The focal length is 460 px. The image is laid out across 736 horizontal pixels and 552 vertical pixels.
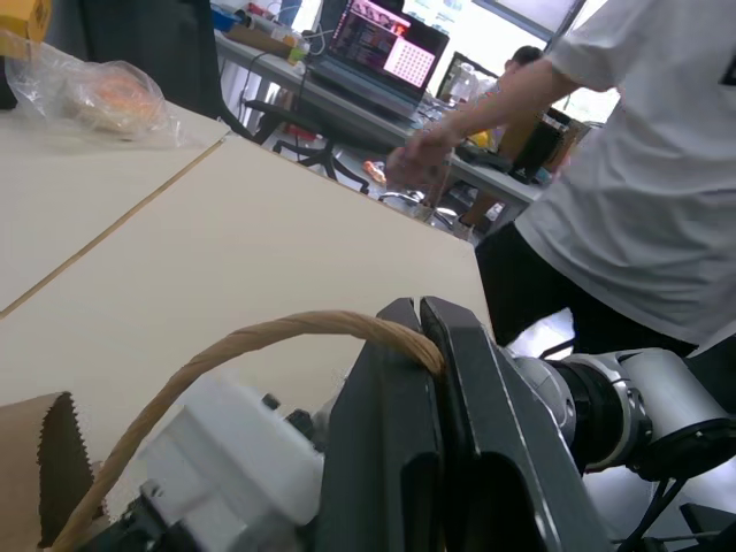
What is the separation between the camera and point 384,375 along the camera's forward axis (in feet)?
0.213

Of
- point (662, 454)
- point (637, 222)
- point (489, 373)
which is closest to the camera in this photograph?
point (489, 373)

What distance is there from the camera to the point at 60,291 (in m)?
0.319

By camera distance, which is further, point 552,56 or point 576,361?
point 552,56

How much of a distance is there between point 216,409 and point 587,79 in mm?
860

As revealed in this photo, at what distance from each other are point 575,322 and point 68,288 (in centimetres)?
84.7

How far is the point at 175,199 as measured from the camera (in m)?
0.485

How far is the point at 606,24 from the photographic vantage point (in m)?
0.728

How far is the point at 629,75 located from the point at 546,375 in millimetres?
676

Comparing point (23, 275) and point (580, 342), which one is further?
point (580, 342)

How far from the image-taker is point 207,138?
65.2 centimetres

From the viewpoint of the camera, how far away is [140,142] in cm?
55.8

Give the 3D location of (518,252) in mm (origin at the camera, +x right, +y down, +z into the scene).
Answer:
(291, -48, 878)

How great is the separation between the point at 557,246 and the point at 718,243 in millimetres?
243

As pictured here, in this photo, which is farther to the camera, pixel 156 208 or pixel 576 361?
pixel 156 208

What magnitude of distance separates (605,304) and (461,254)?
0.979ft

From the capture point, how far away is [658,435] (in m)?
0.278

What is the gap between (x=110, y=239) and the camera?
38.7 centimetres

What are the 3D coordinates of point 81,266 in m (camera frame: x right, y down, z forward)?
(-0.222, -0.008, 0.348)

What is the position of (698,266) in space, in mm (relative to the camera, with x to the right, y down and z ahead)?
(552, -18, 747)

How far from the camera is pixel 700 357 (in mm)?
317

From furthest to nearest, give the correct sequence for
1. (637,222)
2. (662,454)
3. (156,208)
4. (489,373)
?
(637,222), (156,208), (662,454), (489,373)

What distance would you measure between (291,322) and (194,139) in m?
0.628
